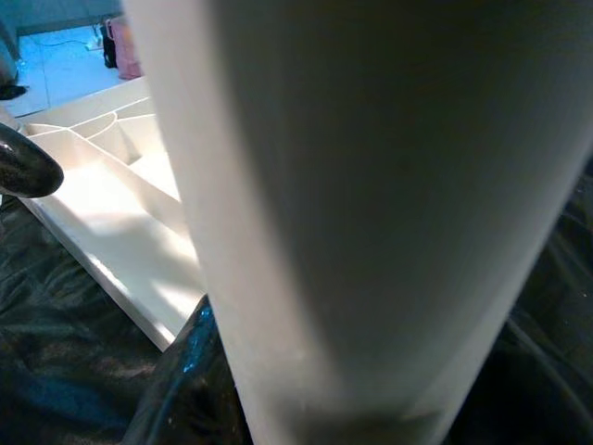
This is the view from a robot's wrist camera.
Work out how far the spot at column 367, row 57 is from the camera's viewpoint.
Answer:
4.0 cm
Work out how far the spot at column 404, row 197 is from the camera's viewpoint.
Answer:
4.7 cm
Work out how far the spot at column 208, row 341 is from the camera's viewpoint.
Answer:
6.4 cm
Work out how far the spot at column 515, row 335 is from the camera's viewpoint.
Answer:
6.4 cm
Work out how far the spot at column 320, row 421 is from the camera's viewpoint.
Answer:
5.8 cm
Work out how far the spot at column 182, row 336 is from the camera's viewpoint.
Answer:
6.7 cm
